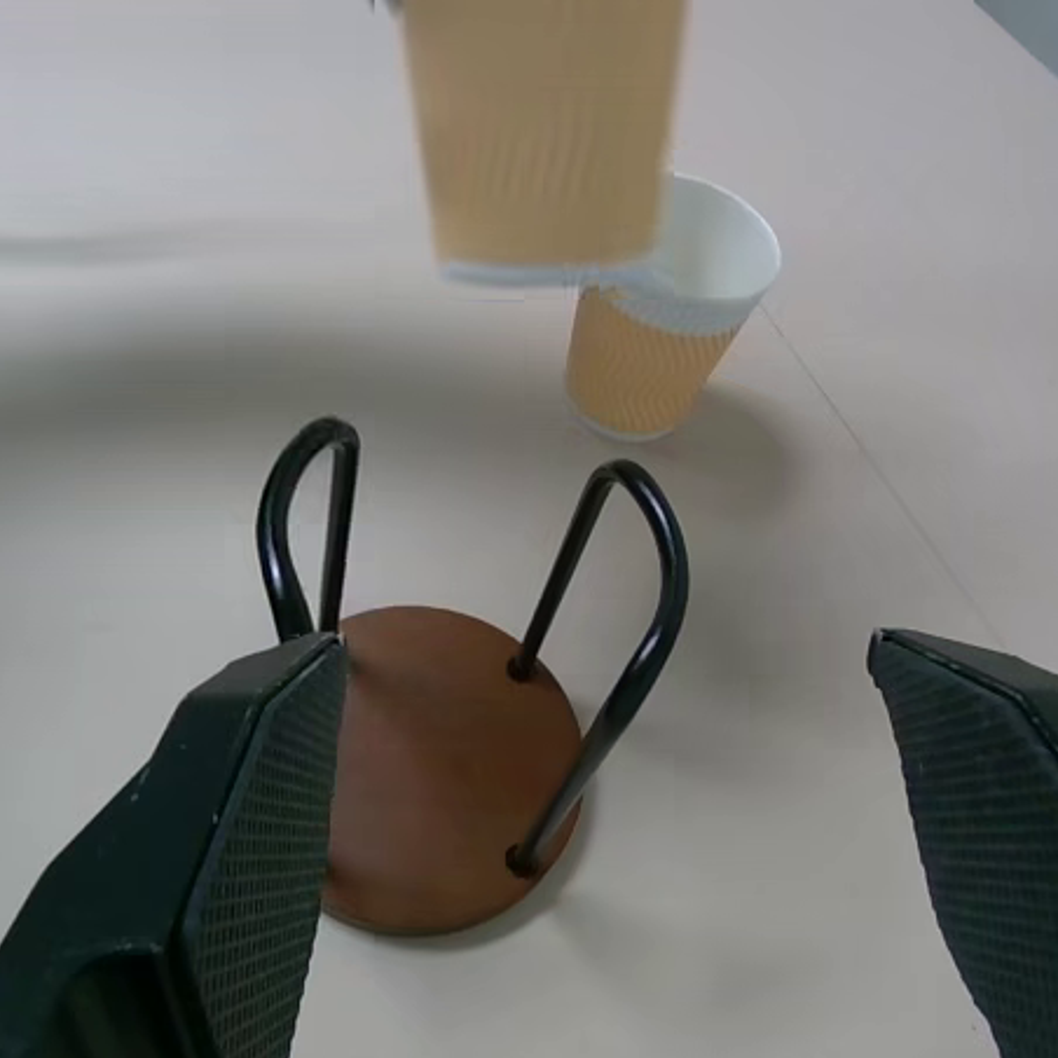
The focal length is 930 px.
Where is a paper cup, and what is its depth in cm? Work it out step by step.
Position in the image: (651, 338)
Edges: (590, 424), (735, 197)
Apparent span = √((735 - 590)² + (424 - 197)²) = 269 px
Actual span ≈ 10.3 cm
Distance = focal length × actual span / apparent span = 930 × 10.3 / 269 = 35.6 cm
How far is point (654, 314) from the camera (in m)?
0.330
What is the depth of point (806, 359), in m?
0.440
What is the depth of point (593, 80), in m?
0.196
